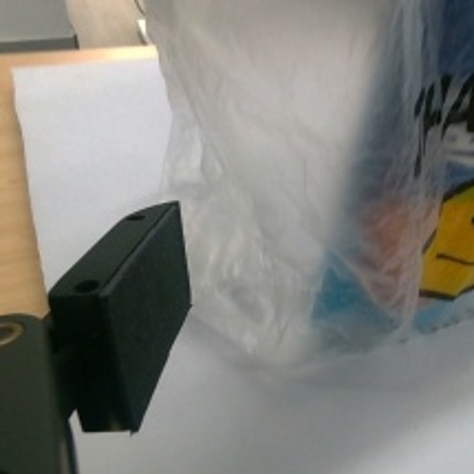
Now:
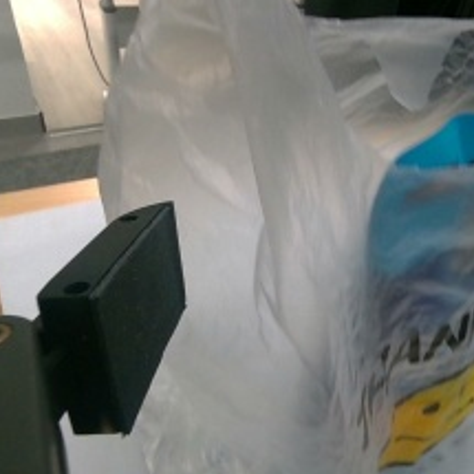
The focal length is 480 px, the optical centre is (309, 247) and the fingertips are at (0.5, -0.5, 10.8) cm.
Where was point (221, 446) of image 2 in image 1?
[244, 262]
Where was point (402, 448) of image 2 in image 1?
[443, 272]
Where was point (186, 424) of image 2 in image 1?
[206, 249]
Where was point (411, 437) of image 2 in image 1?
[454, 259]
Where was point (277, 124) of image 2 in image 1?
out of view
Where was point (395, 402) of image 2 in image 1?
[443, 194]
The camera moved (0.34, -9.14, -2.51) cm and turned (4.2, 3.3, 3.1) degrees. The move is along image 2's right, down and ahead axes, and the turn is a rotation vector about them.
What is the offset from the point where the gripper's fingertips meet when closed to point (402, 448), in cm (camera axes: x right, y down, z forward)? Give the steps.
Same point in image 1: (443, 272)
Lens distortion: small
Corrected for the turn = (443, 272) rotated by (-4.2, -3.3, -3.1) degrees = (416, 300)
Disparity in y = 300 - 448 = -148 px
Pixels from centre = 300 - 247 = 53 px
Depth = (focal length × move down - pixels from centre × move ahead) / disparity = (480 × (-9.14) - 53 × (-2.51)) / (-148) = (-4387.2 - (-133.03)) / (-148) = -4254.17 / (-148) = 28.7 cm
Right of the camera = (x - centre x) × depth / focal length = (402 - 309) × 28.7 / 480 = 5.6 cm
Down from the camera = (y - centre y) × depth / focal length = (448 - 247) × 28.7 / 480 = 12.0 cm
Offset = (right, down, depth) - fingertips = (5.6, 12.0, 28.7) - (0.5, -0.5, 10.8) = (5.1, 12.5, 17.9) cm
Would the fingertips close on that exact spot? no
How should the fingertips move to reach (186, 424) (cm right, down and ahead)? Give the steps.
Same point in image 1: (206, 249)
Lens distortion: small
Corrected for the turn = (206, 249) rotated by (-4.2, -3.3, -3.1) degrees = (178, 291)
Disparity in y = 291 - 424 = -133 px
Pixels from centre = 291 - 247 = 44 px
Depth = (focal length × move down - pixels from centre × move ahead) / disparity = (480 × (-9.14) - 44 × (-2.51)) / (-133) = (-4387.2 - (-110.44)) / (-133) = -4276.76 / (-133) = 32.2 cm
Right of the camera = (x - centre x) × depth / focal length = (186 - 309) × 32.2 / 480 = -8.3 cm
Down from the camera = (y - centre y) × depth / focal length = (424 - 247) × 32.2 / 480 = 11.9 cm
Offset = (right, down, depth) - fingertips = (-8.3, 11.9, 32.2) - (0.5, -0.5, 10.8) = (-8.8, 12.4, 21.4) cm
Would the fingertips close on that exact spot? no
